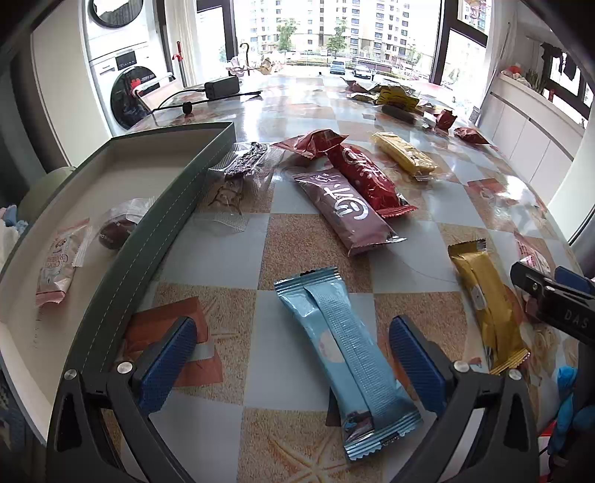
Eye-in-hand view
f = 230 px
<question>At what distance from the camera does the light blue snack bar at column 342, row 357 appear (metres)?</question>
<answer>0.088 m.</answer>
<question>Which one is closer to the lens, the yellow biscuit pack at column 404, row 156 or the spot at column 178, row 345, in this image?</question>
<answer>The spot at column 178, row 345.</answer>
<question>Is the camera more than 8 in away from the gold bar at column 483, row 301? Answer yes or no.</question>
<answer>No.</answer>
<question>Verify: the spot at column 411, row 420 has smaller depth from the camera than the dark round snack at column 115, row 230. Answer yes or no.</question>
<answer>Yes.</answer>
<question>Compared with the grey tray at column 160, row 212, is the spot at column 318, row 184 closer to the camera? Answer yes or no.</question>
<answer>No.</answer>
